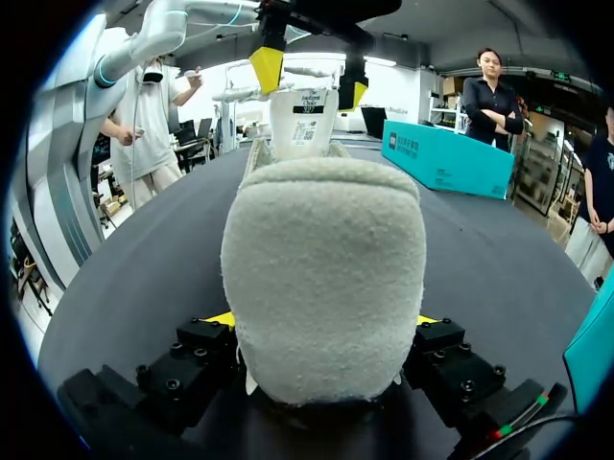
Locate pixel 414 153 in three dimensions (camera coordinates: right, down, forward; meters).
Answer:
(0.236, -0.209, 0.444)

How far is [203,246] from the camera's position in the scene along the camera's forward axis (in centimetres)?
21.1

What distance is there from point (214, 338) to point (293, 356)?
1.30 inches

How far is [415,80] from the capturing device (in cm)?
320.7

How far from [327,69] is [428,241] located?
5.521ft

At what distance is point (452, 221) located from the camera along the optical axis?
0.28 metres

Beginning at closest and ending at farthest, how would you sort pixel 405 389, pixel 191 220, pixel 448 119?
pixel 405 389
pixel 191 220
pixel 448 119

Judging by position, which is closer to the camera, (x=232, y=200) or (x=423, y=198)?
(x=232, y=200)

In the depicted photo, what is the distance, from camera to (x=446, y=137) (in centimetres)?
32.8

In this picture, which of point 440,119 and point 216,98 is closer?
point 216,98

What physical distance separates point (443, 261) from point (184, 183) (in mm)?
576

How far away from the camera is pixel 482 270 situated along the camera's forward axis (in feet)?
0.59

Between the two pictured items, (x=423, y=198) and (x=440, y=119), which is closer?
(x=423, y=198)

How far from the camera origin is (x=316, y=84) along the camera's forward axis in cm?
180.6

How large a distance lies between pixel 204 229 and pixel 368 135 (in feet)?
5.16

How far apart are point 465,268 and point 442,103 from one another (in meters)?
5.26

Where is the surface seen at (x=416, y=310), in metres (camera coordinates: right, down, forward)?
(0.031, 0.024, 0.058)

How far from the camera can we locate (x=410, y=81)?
10.582 ft

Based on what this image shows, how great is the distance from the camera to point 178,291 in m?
0.15

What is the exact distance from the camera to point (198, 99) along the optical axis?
8.745 ft

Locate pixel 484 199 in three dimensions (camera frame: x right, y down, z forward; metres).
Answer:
(0.408, -0.091, 0.382)

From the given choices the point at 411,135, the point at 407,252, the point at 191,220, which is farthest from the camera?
the point at 411,135

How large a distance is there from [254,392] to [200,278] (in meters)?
0.14
